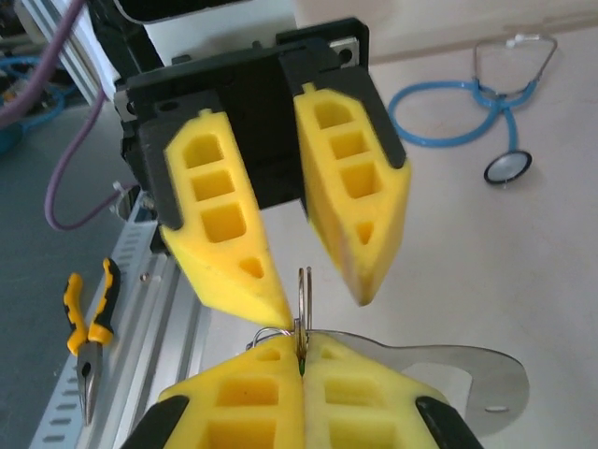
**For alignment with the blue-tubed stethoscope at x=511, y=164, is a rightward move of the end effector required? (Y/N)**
Y.

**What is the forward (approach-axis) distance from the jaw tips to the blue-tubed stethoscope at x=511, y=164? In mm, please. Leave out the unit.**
289

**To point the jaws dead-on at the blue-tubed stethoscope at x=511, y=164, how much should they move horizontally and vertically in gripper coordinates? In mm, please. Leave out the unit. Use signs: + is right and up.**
(212, -39)

